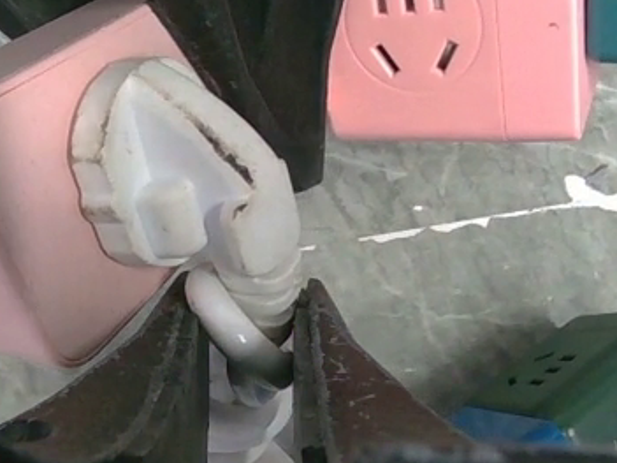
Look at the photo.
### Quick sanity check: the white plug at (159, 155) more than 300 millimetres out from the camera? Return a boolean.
False

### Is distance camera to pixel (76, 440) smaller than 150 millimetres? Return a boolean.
True

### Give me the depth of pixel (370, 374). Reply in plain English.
Looks like 97 millimetres.

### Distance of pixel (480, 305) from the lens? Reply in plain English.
Somewhere near 281 millimetres.

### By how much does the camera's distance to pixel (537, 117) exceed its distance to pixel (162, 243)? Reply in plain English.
Pixel (537, 117) is farther by 47 millimetres.

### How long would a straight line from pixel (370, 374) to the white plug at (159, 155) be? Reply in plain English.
Around 45 millimetres.

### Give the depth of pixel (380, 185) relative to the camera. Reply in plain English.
Maybe 285 millimetres.

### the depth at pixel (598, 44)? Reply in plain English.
Somewhere near 158 millimetres.

